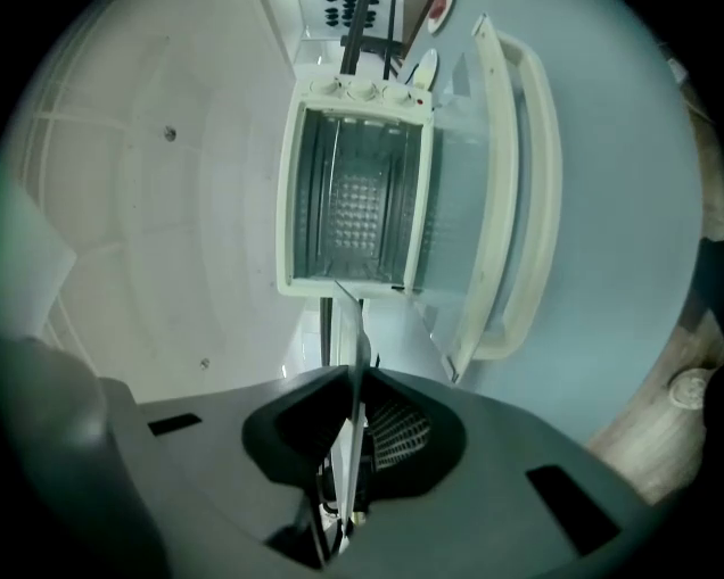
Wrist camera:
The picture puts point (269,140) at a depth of 301.3 cm.
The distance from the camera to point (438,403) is 6.2 cm.
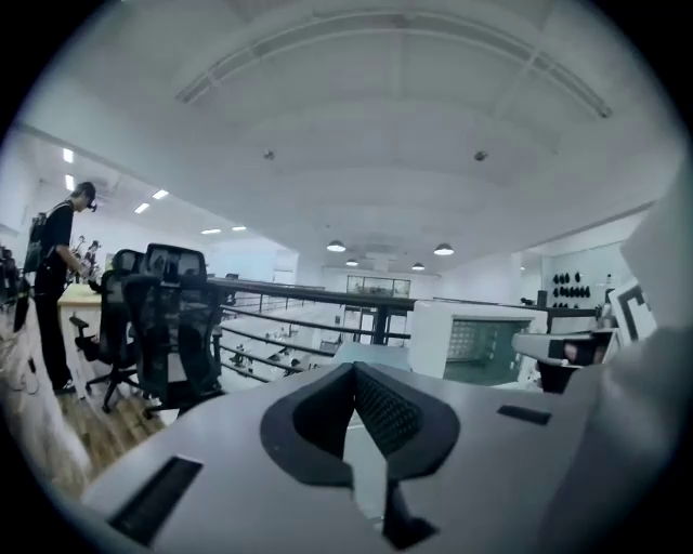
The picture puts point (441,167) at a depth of 241.8 cm.
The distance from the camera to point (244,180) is 232.5 cm.
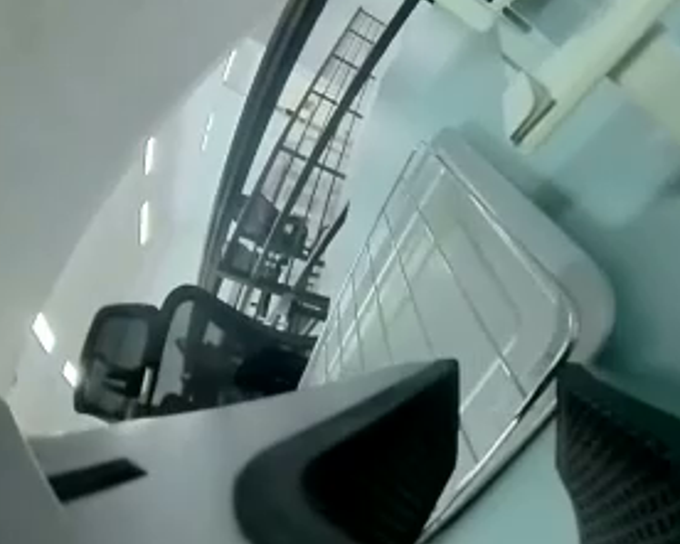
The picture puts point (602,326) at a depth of 9.5 cm.
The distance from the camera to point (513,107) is 6.7 cm.
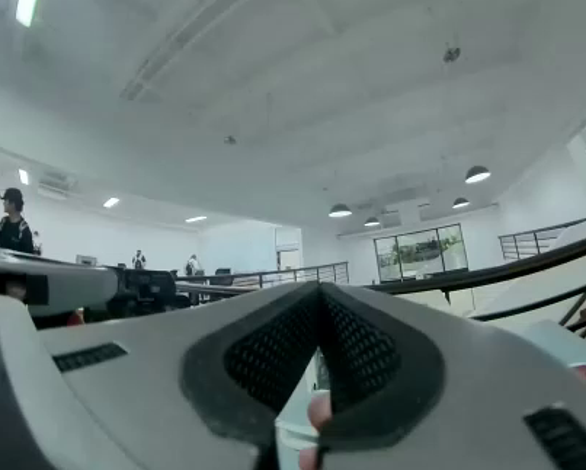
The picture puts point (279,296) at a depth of 9.8 cm.
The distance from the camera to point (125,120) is 246.9 cm.
